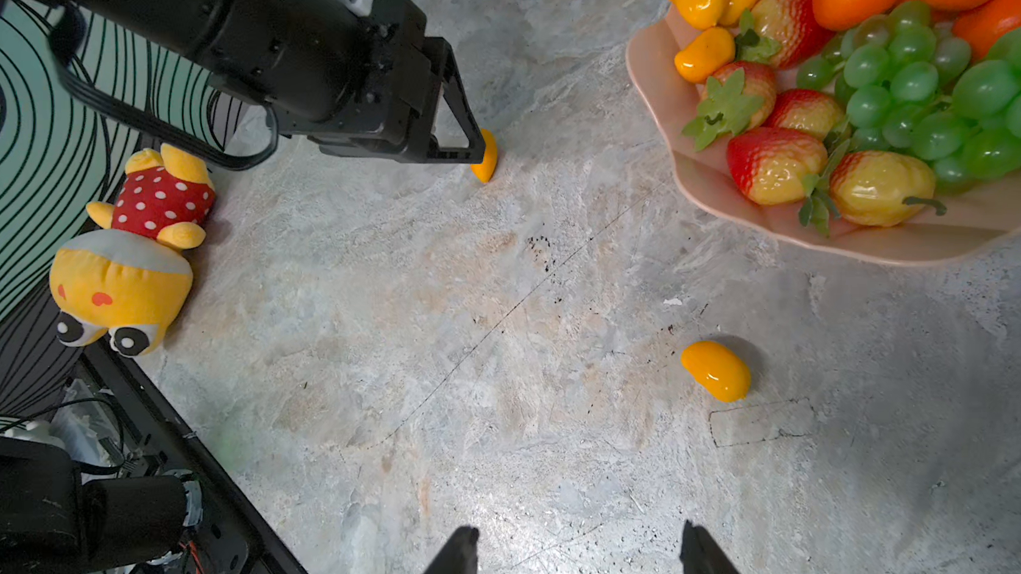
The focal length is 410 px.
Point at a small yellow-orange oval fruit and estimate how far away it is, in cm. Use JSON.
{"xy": [712, 363], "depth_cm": 22.7}
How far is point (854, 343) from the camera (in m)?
0.225
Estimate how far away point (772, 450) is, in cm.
22.6
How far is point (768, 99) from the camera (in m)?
0.232
